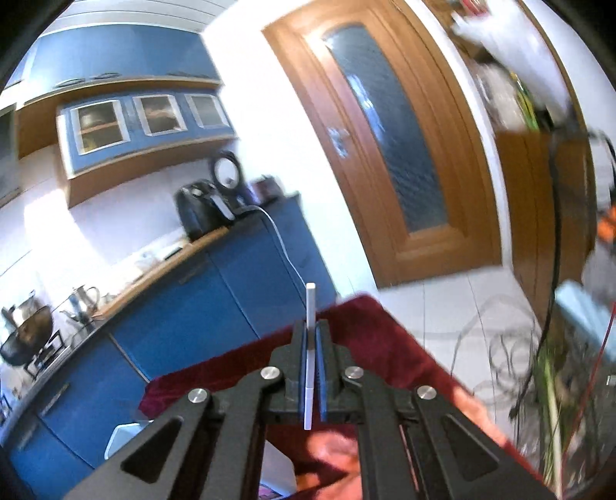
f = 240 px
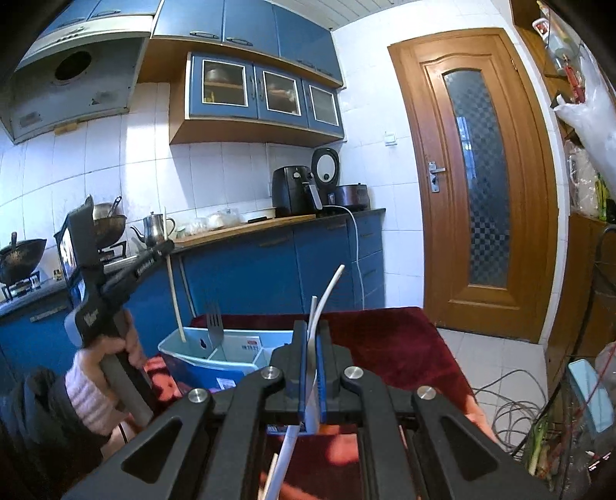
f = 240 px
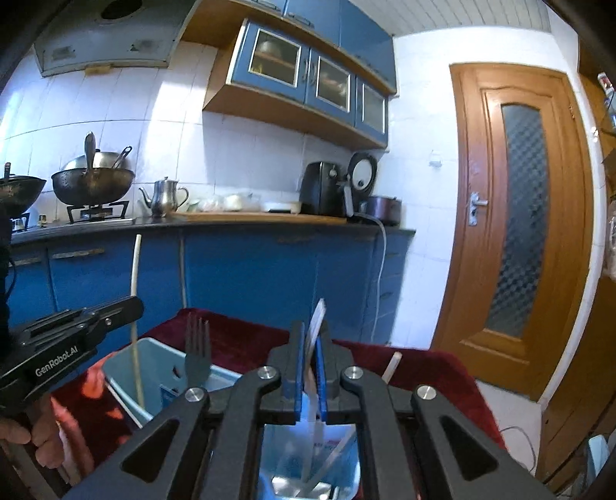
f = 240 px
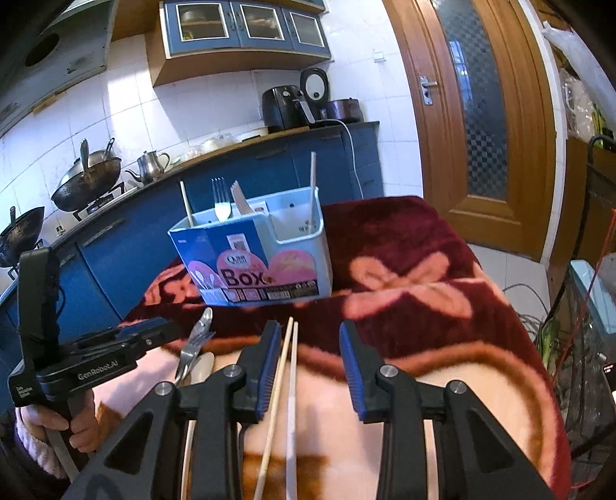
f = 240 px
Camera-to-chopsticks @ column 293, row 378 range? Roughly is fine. approx. 7 inches
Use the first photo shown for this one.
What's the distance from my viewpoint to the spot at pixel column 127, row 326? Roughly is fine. approx. 20 inches
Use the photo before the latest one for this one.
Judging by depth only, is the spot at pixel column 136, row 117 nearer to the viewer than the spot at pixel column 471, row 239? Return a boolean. true
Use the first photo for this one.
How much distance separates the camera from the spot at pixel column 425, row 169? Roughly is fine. approx. 42 inches
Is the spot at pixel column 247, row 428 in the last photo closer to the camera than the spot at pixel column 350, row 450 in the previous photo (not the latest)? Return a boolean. false
